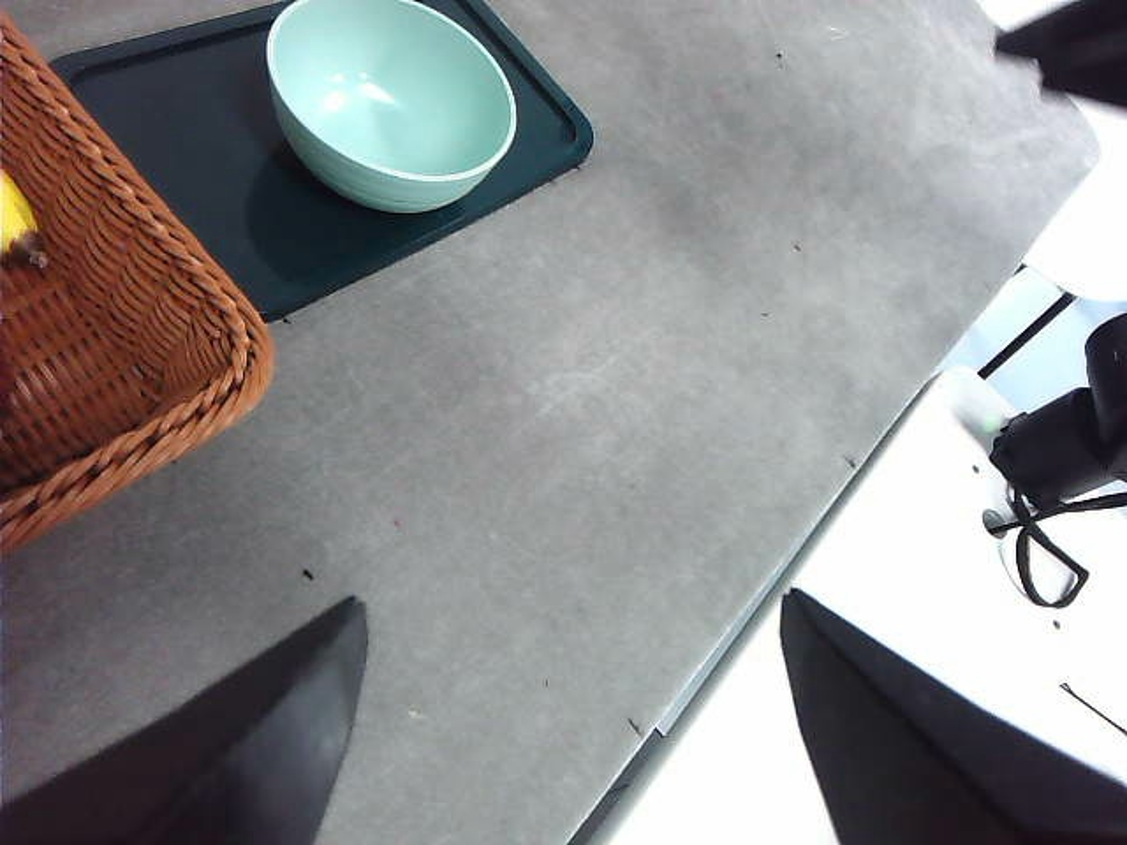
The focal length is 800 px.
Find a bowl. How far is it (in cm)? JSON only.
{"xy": [390, 104], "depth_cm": 45.2}
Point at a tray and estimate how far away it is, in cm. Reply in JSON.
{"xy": [194, 104], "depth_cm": 40.5}
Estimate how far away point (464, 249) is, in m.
0.44
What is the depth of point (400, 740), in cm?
32.1
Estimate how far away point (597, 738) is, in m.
0.35
